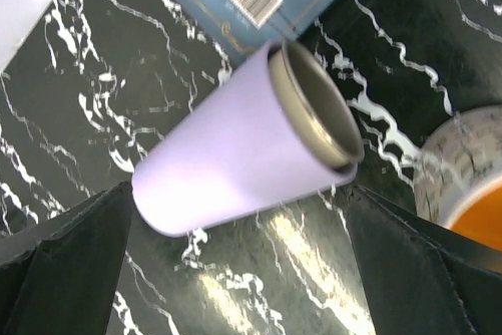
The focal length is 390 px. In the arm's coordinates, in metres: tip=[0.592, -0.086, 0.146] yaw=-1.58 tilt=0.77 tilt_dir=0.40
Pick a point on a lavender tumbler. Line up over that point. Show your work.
Lavender tumbler: pixel (237, 144)
Going straight down, the gripper lands at: (273, 166)
Gap right in the picture ≈ -0.019 m
Gap up in the picture ≈ 0.010 m
Picture right, in the arm's axes = (cos(yaw), sin(yaw)) = (cos(-1.58), sin(-1.58)) = (-0.009, -1.000)
Picture up, in the arm's axes = (-sin(yaw), cos(yaw)) = (1.000, -0.009)
Move = gap right × picture right + gap up × picture up = -0.019 × (-0.009, -1.000) + 0.010 × (1.000, -0.009) = (0.010, 0.019) m
Goal = tip + move = (0.592, -0.086) + (0.010, 0.019) = (0.602, -0.067) m
Length of the move = √(0.010² + 0.019²) = 0.021 m
Lined up to begin with (within 0.02 m)? 0.021 ≥ 0.02, so no
